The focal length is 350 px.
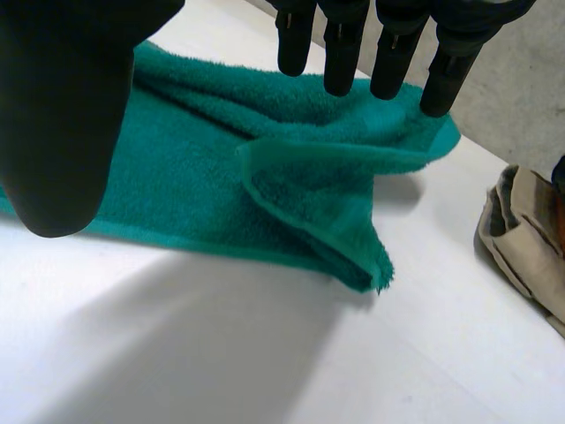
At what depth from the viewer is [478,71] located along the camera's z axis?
2.173 feet

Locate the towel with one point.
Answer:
[309, 195]
